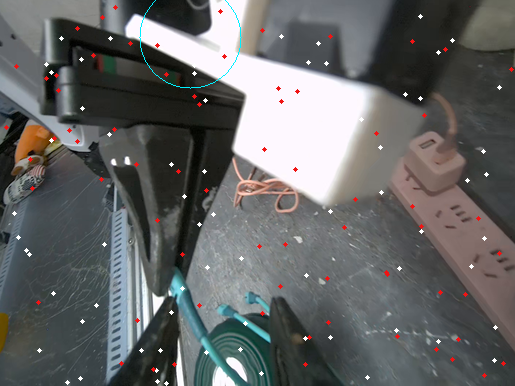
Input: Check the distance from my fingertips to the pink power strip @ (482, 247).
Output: roughly 25.2 centimetres
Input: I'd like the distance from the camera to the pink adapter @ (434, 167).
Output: About 21.9 centimetres from the camera.
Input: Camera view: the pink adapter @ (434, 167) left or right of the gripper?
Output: Confirmed: right.
